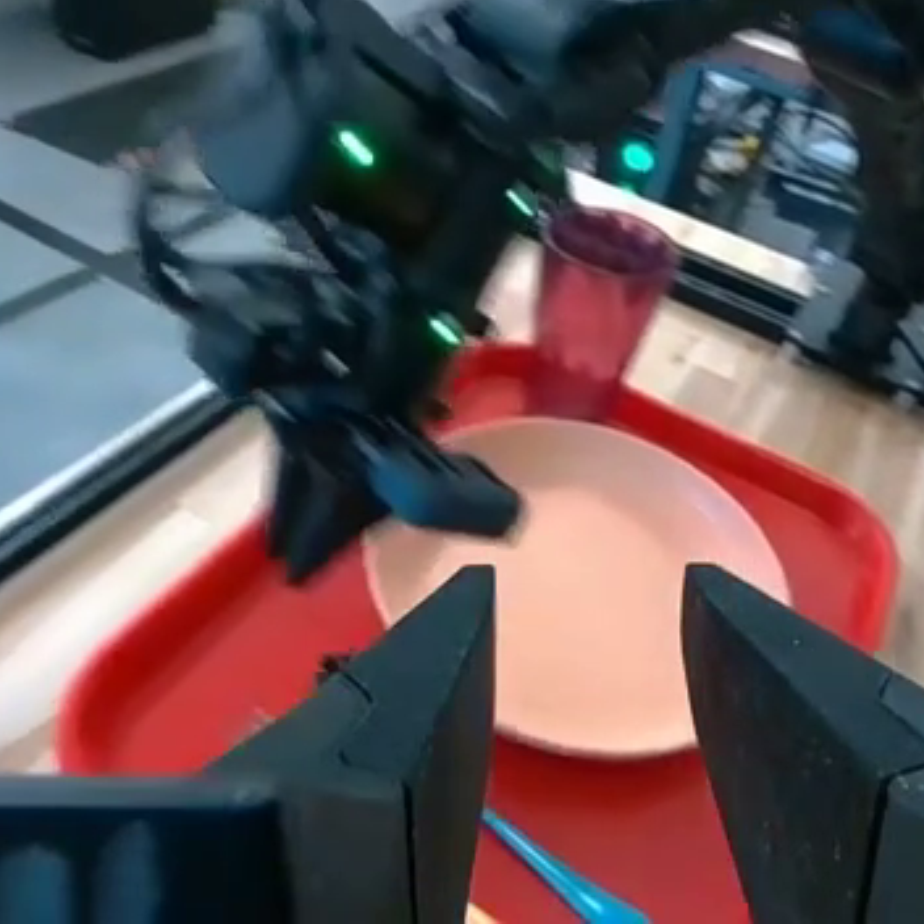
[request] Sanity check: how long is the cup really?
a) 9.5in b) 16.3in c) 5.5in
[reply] c)
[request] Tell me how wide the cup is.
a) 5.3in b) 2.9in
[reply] b)
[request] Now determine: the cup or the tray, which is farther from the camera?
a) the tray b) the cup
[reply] b)
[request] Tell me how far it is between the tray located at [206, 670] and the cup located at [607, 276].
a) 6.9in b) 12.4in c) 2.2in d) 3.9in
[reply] b)
